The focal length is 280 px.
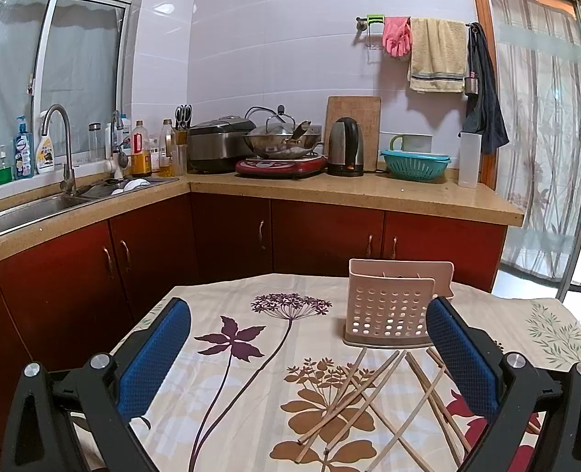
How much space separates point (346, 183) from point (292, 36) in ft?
3.025

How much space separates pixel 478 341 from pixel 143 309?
39.81 inches

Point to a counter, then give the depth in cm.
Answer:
(355, 191), 80.8 cm

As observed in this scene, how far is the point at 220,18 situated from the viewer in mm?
1333

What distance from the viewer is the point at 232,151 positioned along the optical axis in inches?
46.10

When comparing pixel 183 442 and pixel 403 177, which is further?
pixel 403 177

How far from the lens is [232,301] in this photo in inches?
24.20

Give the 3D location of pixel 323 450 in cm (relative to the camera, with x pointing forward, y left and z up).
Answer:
(28.0, -3.6, -26.9)

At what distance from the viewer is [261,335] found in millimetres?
506

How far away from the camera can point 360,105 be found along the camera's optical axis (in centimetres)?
118.1

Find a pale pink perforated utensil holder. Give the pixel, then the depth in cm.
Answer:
[390, 311], 43.1 cm

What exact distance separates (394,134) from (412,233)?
0.623 m

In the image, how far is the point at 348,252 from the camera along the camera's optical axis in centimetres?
85.8

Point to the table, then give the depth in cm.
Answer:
(235, 389), 38.0 cm

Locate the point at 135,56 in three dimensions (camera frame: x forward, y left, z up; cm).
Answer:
(115.8, 87.5, 96.3)

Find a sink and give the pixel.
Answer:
[32,209]

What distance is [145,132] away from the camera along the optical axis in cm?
118.6

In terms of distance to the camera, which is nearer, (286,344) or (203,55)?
(286,344)

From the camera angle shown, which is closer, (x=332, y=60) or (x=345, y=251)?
(x=345, y=251)

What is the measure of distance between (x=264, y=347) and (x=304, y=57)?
4.384ft

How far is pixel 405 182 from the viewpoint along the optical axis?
0.969m
